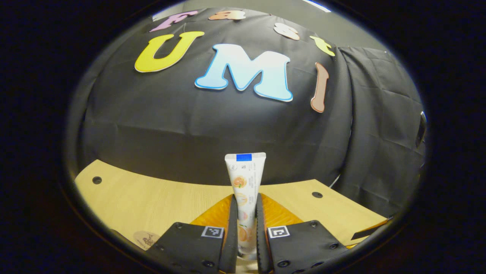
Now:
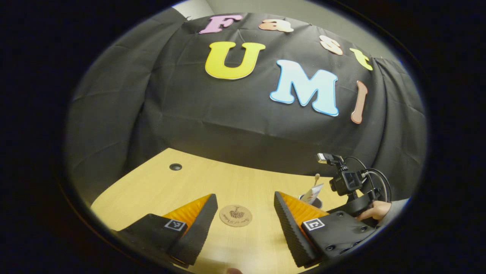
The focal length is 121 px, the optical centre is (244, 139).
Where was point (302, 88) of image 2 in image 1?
[241, 69]
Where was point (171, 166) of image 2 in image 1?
[94, 180]
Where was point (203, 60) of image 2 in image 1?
[137, 56]
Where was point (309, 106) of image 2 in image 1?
[250, 90]
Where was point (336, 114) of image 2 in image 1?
[290, 99]
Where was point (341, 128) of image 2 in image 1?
[298, 118]
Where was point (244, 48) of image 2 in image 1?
[180, 38]
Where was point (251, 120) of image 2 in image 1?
[170, 116]
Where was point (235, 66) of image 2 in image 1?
[163, 56]
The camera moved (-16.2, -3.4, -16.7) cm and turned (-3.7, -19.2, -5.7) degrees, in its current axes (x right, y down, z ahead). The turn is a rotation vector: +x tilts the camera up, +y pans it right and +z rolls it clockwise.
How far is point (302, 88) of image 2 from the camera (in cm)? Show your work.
In image 1: (241, 69)
Lens distortion: too large to triangulate
Depth by eye ≈ 57.0 cm
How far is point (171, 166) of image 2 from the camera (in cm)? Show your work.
In image 1: (94, 180)
Lens distortion: too large to triangulate
Depth by eye ≈ 46.9 cm
